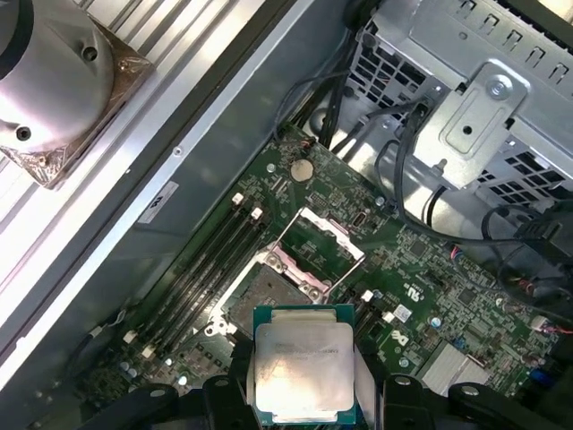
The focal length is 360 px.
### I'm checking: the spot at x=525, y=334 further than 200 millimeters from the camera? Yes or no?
Yes

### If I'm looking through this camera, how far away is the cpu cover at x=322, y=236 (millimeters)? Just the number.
312

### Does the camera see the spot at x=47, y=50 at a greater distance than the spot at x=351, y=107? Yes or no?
No

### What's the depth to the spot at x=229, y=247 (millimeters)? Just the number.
308

